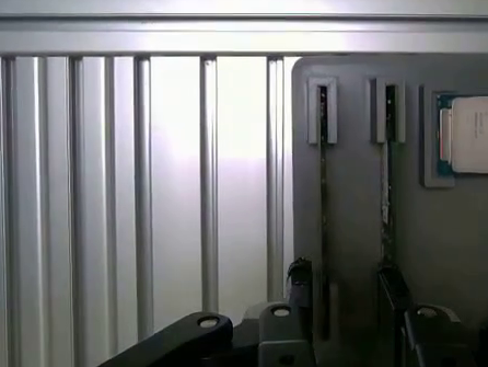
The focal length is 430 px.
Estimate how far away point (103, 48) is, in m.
0.25
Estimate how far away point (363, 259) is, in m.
0.25
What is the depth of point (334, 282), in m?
0.25
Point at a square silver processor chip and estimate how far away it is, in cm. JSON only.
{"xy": [484, 129], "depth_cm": 23.3}
